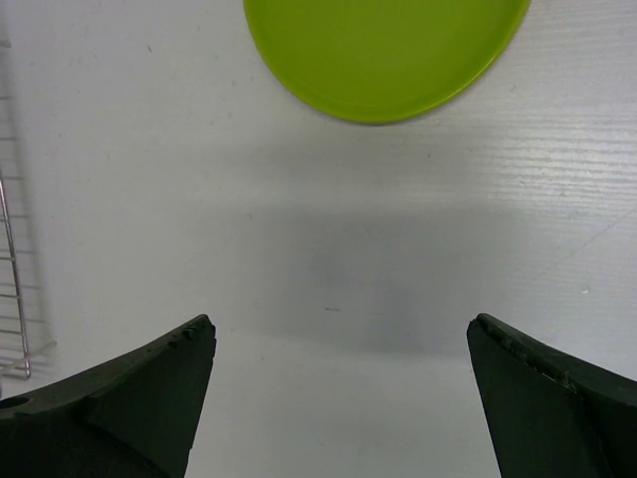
Prompt: Is the green plate near (367,61) within 50 millimeters of the gripper's line of approach?
[A] No
[B] Yes
Response: B

Prompt: Along the gripper's forward direction, how far do the fingertips have left to the green plate near (367,61)?
[A] 903 millimeters
[B] 275 millimeters
[C] 498 millimeters
[D] 151 millimeters
Response: D

